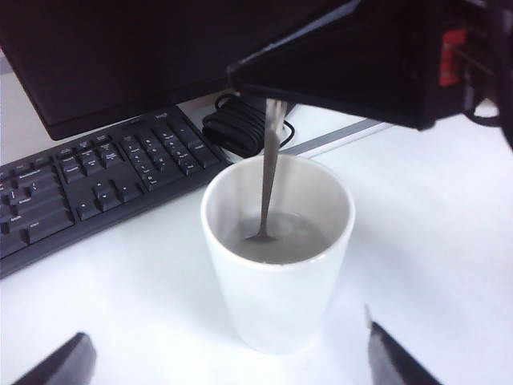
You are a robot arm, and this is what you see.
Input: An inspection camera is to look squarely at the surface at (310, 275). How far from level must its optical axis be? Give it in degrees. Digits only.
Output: 1
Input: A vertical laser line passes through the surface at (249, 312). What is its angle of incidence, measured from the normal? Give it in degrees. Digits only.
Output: 87
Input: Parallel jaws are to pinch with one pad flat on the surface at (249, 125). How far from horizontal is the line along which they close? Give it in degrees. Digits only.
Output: 77
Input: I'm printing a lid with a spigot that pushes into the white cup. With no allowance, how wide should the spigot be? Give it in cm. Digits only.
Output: 7.9
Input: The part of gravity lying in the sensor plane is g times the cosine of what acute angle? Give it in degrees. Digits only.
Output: 46
